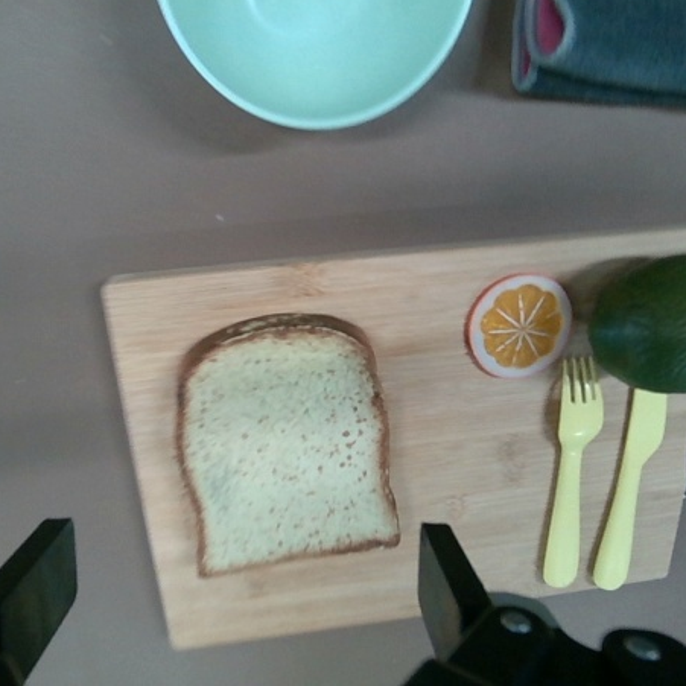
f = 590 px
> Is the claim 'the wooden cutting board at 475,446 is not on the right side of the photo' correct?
no
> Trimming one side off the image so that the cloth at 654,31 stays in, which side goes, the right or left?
left
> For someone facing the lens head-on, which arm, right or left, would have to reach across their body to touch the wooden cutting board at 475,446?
right
